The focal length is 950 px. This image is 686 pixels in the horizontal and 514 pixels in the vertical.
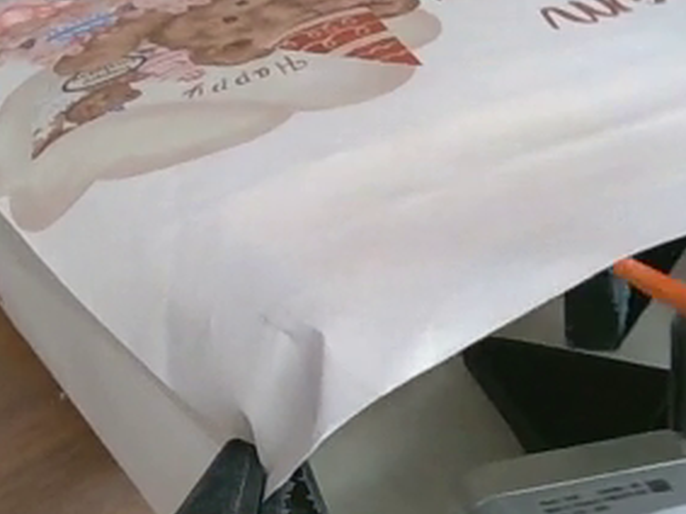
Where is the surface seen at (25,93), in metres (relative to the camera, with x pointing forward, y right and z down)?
(0.234, -0.079, -0.040)

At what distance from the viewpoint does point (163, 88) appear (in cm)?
20.9

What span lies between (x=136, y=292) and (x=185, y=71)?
0.237 feet

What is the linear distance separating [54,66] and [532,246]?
5.79 inches

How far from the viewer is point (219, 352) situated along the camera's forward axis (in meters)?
0.14

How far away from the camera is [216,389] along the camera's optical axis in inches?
5.53

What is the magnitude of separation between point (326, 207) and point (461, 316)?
0.04 m

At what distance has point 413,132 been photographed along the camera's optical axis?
173 mm

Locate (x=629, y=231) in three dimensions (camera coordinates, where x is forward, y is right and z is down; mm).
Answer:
(148, 44, -4)

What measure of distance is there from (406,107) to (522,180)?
0.106ft

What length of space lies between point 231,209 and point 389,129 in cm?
3.4

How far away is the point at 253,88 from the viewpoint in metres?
0.20

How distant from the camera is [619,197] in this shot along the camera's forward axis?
0.15 m

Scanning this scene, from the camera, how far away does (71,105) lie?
0.715 feet

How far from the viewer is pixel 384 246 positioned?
0.15m

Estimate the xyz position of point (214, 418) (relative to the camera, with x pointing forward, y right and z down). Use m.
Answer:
(0.141, -0.019, 0.024)

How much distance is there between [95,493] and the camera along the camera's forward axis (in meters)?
0.39

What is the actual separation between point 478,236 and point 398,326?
2.4 centimetres
